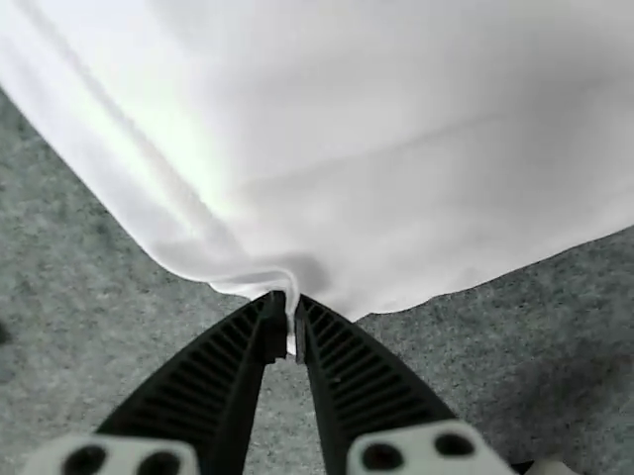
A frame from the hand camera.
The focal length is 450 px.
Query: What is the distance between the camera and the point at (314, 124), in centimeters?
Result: 12.4 cm.
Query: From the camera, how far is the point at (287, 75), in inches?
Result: 4.6 in.
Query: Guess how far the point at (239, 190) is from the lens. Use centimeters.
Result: 13.1 cm.
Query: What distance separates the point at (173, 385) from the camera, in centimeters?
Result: 9.1 cm.
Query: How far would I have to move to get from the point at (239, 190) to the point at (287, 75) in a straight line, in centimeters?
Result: 3.5 cm.
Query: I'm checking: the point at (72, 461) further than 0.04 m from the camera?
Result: Yes.
